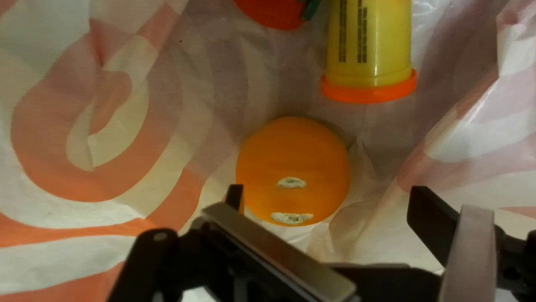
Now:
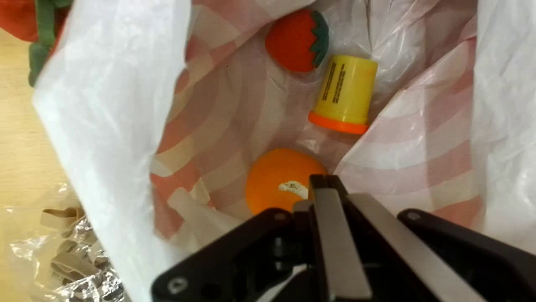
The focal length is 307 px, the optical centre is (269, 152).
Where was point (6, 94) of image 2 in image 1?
out of view
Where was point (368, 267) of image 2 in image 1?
on the gripper
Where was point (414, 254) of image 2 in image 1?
on the gripper
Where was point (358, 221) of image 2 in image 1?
on the gripper
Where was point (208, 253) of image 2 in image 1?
on the gripper
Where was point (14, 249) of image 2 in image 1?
out of view
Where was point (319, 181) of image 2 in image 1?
on the gripper
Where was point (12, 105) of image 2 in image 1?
out of view
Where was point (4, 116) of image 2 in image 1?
out of view
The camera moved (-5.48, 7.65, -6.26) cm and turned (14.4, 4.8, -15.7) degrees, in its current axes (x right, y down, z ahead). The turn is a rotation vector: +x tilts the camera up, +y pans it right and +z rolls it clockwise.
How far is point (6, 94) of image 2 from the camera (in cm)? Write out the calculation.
Same point in image 1: out of view, so can't triangulate
Depth by eye ≈ 29.9 cm
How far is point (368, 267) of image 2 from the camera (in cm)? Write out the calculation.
Same point in image 1: it moves with the camera, so can't triangulate
Depth by eye ≈ 9.6 cm
